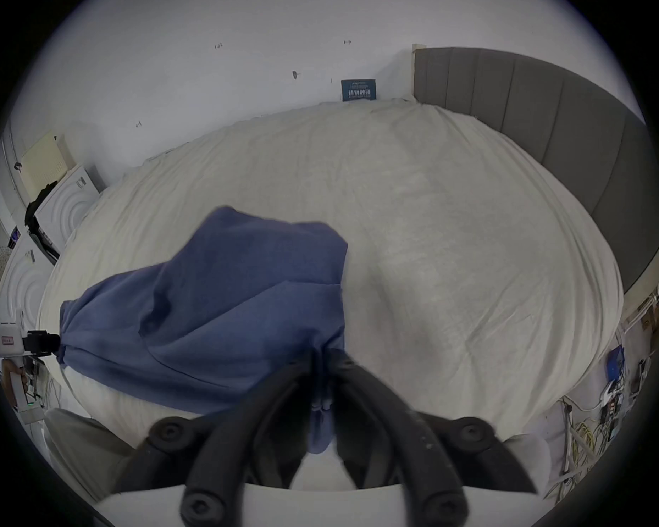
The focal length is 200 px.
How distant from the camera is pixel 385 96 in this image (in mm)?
803

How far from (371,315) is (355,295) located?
2.3 centimetres

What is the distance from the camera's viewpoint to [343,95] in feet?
2.612

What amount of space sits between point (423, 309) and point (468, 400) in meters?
0.093

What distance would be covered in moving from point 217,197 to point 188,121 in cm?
99.6

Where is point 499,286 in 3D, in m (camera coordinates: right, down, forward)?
(0.179, 0.024, 0.163)

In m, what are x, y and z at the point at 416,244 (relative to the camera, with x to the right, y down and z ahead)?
(0.095, -0.020, 0.204)

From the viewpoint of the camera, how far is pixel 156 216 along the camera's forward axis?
30.0cm

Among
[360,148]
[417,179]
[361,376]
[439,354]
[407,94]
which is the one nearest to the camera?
[361,376]

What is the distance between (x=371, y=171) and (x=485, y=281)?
0.222 m

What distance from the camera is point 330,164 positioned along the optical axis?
0.314m

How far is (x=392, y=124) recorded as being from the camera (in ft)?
1.363

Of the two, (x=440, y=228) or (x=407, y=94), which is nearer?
(x=440, y=228)

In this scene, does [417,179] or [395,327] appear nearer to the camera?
[395,327]

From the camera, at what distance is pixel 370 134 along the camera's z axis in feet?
1.243

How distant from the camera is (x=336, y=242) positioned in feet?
0.696

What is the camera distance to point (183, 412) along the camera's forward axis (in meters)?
0.119

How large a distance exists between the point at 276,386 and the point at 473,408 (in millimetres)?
162

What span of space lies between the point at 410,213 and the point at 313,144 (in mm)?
272

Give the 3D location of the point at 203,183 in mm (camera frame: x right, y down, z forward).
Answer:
(-258, -164, 340)

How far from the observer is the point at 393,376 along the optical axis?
0.139m

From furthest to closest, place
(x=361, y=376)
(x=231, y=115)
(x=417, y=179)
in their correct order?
(x=231, y=115)
(x=417, y=179)
(x=361, y=376)

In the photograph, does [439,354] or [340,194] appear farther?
[340,194]
